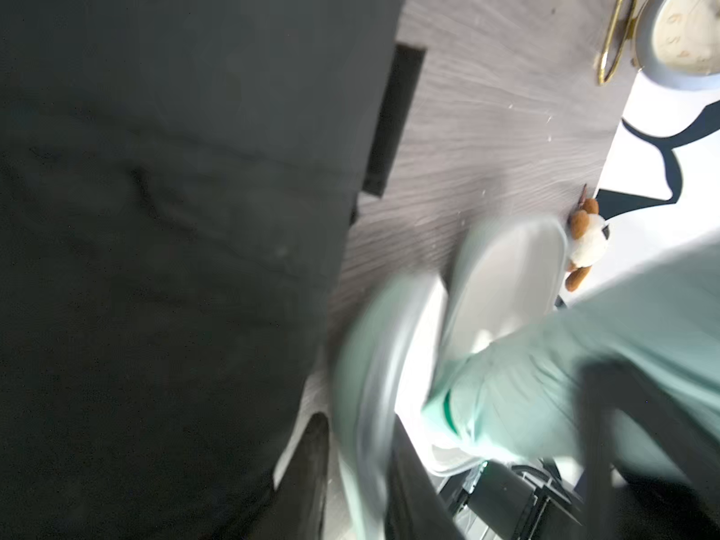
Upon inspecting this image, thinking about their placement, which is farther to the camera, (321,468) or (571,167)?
(571,167)

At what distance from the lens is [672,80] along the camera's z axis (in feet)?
0.758

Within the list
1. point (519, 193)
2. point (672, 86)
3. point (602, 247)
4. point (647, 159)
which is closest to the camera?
point (519, 193)

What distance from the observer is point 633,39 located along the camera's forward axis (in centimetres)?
23.7

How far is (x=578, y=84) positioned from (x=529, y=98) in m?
0.097

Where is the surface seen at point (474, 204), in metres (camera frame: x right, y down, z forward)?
(0.058, -0.031, 0.154)

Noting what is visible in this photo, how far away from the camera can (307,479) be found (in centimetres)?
7.1

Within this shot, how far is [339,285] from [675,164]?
562 mm

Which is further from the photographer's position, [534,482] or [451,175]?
[534,482]

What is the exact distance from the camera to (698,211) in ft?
1.377

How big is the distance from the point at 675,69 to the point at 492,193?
19.9 cm

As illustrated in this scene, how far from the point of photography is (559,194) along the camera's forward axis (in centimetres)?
28.9

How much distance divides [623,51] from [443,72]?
11.70 inches

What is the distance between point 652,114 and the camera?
427 millimetres

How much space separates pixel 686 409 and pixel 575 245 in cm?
32.2

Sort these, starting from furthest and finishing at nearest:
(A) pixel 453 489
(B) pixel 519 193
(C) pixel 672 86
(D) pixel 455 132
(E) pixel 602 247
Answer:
1. (E) pixel 602 247
2. (A) pixel 453 489
3. (C) pixel 672 86
4. (B) pixel 519 193
5. (D) pixel 455 132

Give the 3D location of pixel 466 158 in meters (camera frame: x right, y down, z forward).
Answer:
(0.047, -0.046, 0.133)

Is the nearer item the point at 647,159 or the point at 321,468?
the point at 321,468

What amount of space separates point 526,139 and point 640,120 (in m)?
0.416

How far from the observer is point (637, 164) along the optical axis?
1.475ft

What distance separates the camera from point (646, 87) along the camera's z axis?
42.3 cm

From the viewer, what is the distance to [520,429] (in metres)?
0.126

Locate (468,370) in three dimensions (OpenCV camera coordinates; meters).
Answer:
(0.053, 0.046, 0.152)
